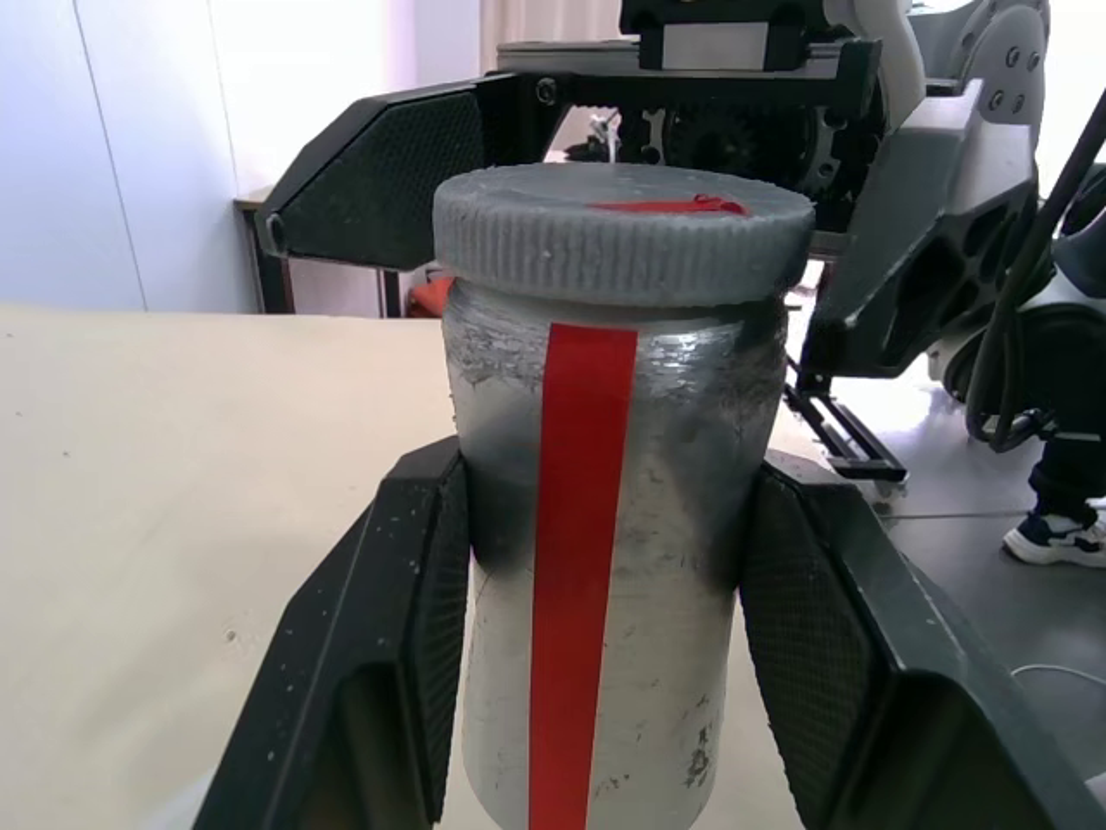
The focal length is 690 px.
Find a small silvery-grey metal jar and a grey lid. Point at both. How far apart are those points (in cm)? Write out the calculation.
Small silvery-grey metal jar: pixel (678, 258), depth ≈ 6.7 cm
Grey lid: pixel (515, 229), depth ≈ 6.9 cm
Gap across the image ≈ 1.6 cm
Depth gap = 6.9 - 6.7 = 0.2 cm
Total distance = sqrt(gap across the image^2 + depth gap^2) = sqrt(1.6^2 + 0.2^2) = 1.6 cm
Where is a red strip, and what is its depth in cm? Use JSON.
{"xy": [590, 362], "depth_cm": 7.2}
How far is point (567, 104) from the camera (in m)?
0.130
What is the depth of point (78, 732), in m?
0.243
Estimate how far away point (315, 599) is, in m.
0.066
